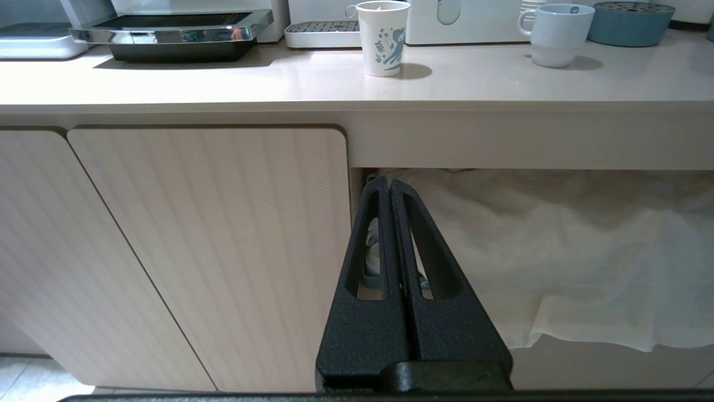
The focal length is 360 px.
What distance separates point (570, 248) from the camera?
2.396ft

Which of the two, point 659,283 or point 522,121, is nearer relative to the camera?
point 522,121

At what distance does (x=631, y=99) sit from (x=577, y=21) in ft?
0.45

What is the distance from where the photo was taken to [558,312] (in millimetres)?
758

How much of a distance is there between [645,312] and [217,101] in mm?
876

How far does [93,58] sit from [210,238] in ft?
1.28

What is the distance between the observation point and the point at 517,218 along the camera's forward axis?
0.74 metres

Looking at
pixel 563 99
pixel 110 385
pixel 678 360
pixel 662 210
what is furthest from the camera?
pixel 110 385

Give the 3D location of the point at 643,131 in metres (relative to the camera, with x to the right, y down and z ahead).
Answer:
(0.371, -0.094, 0.473)

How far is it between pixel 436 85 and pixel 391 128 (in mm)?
86

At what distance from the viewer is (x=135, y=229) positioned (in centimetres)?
62.5

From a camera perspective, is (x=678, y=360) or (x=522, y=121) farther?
(x=678, y=360)

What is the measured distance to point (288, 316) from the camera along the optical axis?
0.76 m

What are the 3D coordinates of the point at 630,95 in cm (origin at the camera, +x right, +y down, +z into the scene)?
(34.3, -13.7, 45.9)

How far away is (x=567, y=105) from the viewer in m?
0.45

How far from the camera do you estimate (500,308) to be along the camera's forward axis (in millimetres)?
774

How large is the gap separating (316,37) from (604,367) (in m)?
0.96

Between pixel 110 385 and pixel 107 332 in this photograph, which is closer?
pixel 107 332

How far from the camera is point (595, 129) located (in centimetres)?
47.4

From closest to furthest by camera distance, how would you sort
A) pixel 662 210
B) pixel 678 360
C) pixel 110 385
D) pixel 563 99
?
pixel 563 99 < pixel 662 210 < pixel 678 360 < pixel 110 385

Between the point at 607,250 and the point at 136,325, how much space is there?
40.32 inches

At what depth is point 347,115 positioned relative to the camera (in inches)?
18.99

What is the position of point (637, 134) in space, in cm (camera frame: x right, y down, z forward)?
(36.5, -9.1, 47.6)
